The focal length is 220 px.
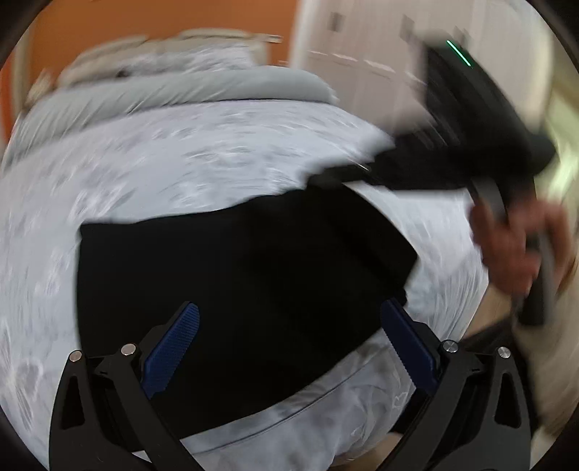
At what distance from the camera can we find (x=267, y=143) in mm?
490

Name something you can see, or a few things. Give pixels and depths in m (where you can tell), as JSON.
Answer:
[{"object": "black pants", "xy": [235, 290]}, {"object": "pale butterfly bedspread", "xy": [181, 163], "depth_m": 0.374}]

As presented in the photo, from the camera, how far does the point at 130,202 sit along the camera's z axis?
27.9 cm

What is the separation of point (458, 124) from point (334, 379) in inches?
7.94

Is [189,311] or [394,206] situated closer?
[189,311]

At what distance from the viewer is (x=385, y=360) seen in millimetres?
177

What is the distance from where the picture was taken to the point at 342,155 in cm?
50.8

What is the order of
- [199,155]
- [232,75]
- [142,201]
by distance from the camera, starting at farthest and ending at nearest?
[232,75] > [199,155] > [142,201]

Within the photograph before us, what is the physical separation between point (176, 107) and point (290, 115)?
1.477ft

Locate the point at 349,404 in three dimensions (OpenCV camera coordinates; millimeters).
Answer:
(52, 144, 145)

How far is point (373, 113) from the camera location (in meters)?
1.479

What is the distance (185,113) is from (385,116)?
4.667ft

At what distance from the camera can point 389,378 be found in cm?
16.4

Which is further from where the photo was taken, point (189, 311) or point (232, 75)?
point (232, 75)

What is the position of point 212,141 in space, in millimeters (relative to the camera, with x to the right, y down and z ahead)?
(-172, -215, 460)

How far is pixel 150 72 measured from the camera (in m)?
0.851

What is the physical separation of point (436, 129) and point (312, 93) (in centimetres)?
107.9

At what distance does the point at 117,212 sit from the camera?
261 mm
